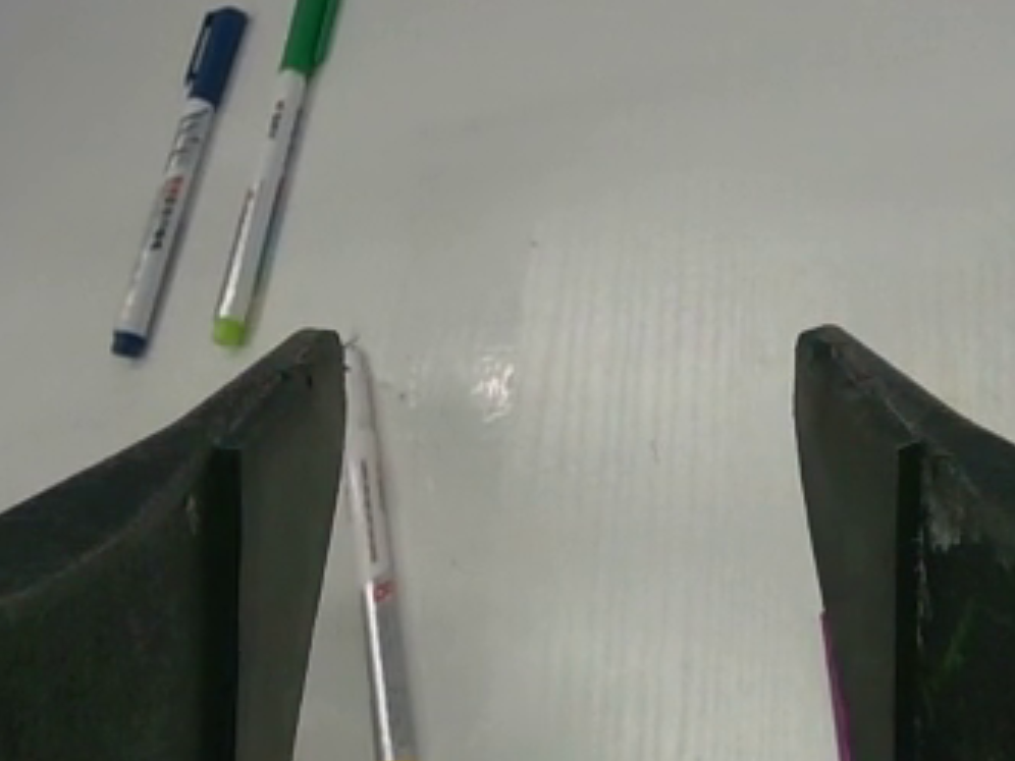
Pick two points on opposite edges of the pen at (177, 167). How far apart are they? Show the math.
Physical size ≈ 13.9 cm
Opposite edges: (120, 356), (227, 8)
Size in pixels = √((227 − 120)² + (356 − 8)²) = 364 px
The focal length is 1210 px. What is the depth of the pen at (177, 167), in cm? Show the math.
Depth = focal length × physical size ÷ size in pixels = 1210 × 13.9 ÷ 364 = 46.2 cm
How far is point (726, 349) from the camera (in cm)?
30.9
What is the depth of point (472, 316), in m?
0.354
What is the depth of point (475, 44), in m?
0.402
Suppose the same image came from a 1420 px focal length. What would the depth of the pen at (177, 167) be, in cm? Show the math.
Depth = focal length × physical size ÷ size in pixels = 1420 × 13.9 ÷ 364 = 54.2 cm
